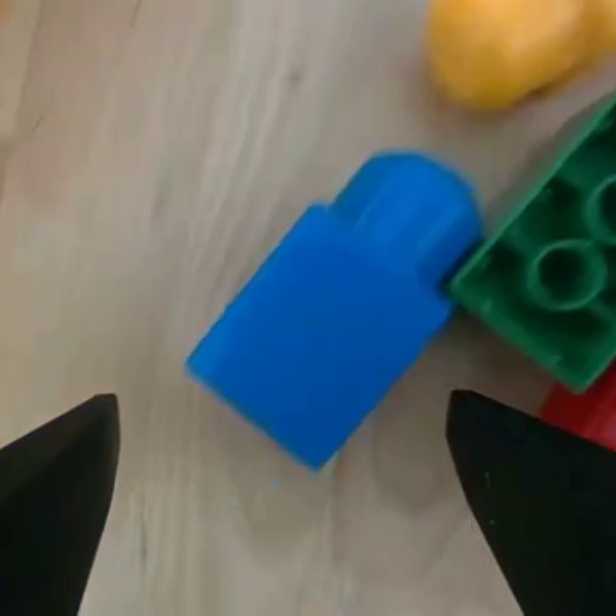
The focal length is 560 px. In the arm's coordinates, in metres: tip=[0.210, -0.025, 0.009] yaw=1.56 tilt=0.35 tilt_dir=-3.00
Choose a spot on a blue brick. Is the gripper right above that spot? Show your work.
Blue brick: pixel (336, 334)
Going straight down, the gripper lands at: (280, 410)
Error right in the picture ~ 0.011 m
Error up in the picture ~ 0.015 m
Picture right, in the arm's axes = (cos(yaw), sin(yaw)) = (cos(1.56), sin(1.56)) = (0.011, 1.000)
Picture up, in the arm's axes = (-sin(yaw), cos(yaw)) = (-1.000, 0.011)
Move = error right * picture right + error up * picture up = 0.011 * (0.011, 1.000) + 0.015 * (-1.000, 0.011) = (-0.015, 0.011) m
New position = tip + move = (0.210, -0.025) + (-0.015, 0.011) = (0.195, -0.014) m
Length of the move = sqrt((-0.015)**2 + 0.011**2) = 0.019 m
Lined up (within 0.02 m)? 0.019 < 0.02, so yes
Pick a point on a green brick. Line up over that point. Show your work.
Green brick: pixel (594, 240)
Going straight down, the gripper lands at: (280, 410)
Error right in the picture ~ 0.060 m
Error up in the picture ~ 0.033 m
Picture right, in the arm's axes = (cos(yaw), sin(yaw)) = (cos(1.56), sin(1.56)) = (0.011, 1.000)
Picture up, in the arm's axes = (-sin(yaw), cos(yaw)) = (-1.000, 0.011)
Move = error right * picture right + error up * picture up = 0.060 * (0.011, 1.000) + 0.033 * (-1.000, 0.011) = (-0.032, 0.060) m
New position = tip + move = (0.210, -0.025) + (-0.032, 0.060) = (0.178, 0.035) m
Length of the move = sqrt((-0.032)**2 + 0.060**2) = 0.068 m
Lined up before the move (within 0.02 m)? 0.068 >= 0.02, so no
